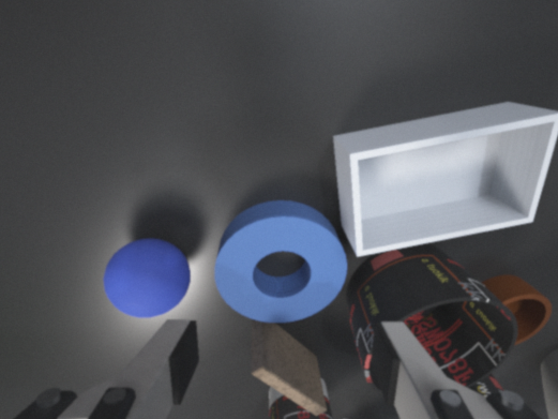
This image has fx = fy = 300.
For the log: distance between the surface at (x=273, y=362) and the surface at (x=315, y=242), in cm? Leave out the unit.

7.7

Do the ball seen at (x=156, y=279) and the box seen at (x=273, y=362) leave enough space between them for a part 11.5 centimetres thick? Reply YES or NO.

NO

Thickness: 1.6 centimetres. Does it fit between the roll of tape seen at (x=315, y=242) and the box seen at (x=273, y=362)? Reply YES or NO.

NO

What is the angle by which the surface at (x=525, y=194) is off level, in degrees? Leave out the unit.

90

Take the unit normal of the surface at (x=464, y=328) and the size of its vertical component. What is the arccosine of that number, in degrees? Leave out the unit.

86

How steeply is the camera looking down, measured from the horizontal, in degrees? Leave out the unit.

64

